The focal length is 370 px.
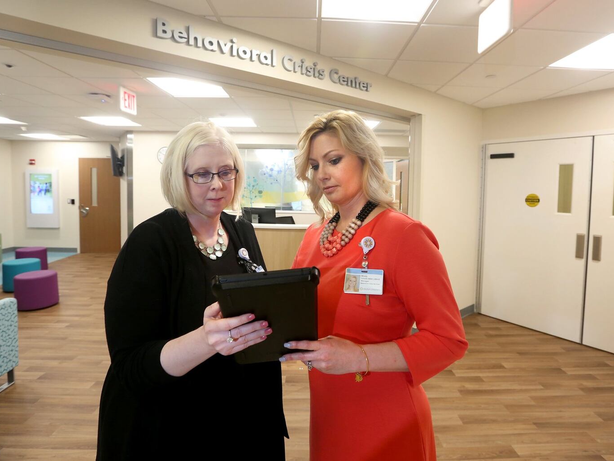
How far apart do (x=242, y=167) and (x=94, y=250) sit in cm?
1035

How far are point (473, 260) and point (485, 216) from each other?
658 mm

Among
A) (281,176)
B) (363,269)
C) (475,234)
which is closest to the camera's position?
(363,269)

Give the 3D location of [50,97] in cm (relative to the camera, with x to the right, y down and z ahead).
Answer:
(-362, -187, 531)

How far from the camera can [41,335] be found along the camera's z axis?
4298 mm

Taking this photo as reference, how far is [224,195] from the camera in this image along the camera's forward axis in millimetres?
1186

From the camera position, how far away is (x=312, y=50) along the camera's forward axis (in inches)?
132

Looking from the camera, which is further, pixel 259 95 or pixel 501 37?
pixel 259 95

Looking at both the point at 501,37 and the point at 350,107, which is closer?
the point at 501,37

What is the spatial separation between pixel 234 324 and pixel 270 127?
7.28m

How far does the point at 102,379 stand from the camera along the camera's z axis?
3.34 metres

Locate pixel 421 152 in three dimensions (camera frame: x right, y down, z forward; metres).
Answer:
(1.40, -0.95, 4.48)

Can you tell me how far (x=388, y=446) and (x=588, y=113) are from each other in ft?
15.7

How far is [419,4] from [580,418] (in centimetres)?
328

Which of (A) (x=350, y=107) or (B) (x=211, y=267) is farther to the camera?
(A) (x=350, y=107)

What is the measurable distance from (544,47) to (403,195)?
8.07ft

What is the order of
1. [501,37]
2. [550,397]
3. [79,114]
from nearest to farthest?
1. [501,37]
2. [550,397]
3. [79,114]

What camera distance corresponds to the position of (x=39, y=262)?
19.9ft

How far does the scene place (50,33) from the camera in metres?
2.31

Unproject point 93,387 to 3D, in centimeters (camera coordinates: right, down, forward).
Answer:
(-182, 133, 320)

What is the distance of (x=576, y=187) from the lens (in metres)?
4.31

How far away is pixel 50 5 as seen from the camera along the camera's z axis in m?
2.19

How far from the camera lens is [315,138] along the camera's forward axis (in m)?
1.27
